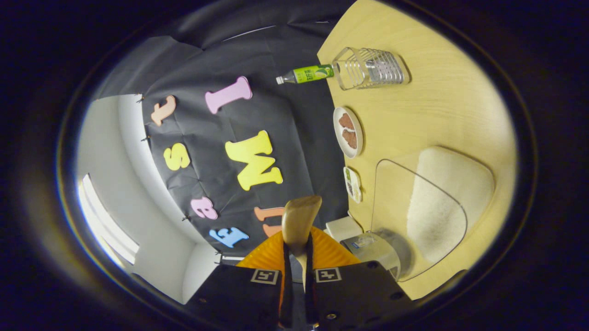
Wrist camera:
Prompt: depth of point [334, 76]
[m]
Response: 0.386 metres

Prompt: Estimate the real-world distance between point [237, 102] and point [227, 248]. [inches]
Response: 52.7 inches

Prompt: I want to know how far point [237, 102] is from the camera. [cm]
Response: 69.2 centimetres

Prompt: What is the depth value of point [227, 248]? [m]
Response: 1.059 metres

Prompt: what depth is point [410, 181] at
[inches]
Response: 10.7 inches

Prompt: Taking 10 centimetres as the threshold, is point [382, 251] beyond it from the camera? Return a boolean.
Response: True

